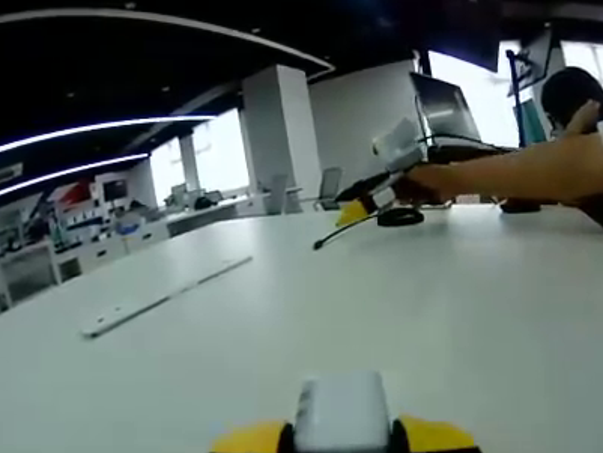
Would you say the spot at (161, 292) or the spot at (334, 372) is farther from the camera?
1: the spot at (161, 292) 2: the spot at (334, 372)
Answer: 1: the spot at (161, 292)
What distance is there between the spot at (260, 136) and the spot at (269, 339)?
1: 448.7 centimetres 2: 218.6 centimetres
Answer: 1: 448.7 centimetres
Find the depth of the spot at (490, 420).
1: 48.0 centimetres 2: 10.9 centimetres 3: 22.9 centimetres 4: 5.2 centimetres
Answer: 2: 10.9 centimetres
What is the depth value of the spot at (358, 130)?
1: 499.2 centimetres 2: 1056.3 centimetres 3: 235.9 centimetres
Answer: 1: 499.2 centimetres
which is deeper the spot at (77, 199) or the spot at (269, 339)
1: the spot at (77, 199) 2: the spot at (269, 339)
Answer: 1: the spot at (77, 199)
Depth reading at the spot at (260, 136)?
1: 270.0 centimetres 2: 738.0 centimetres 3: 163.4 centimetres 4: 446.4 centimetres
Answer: 4: 446.4 centimetres
